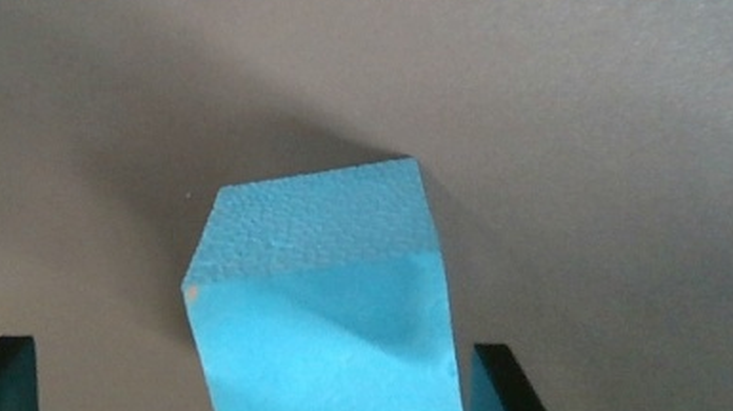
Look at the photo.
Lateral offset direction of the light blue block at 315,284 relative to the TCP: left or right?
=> From what I can see, right.
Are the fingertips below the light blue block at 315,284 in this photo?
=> Yes.
